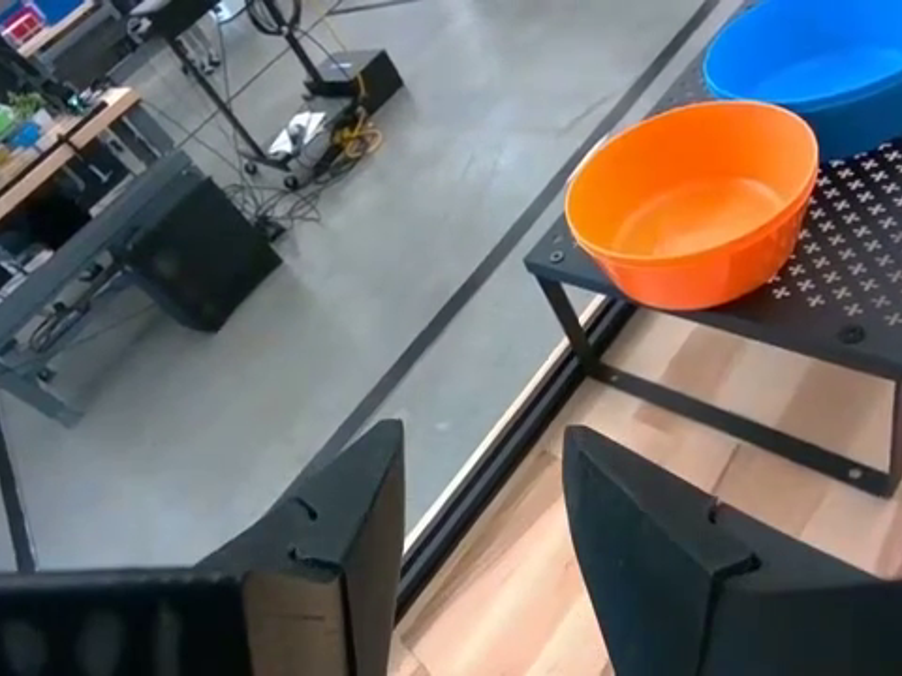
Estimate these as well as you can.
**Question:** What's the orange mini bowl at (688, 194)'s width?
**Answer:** 0.114 m

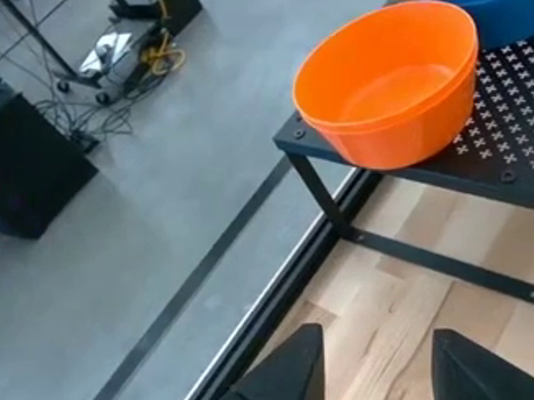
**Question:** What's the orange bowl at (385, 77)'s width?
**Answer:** 0.116 m

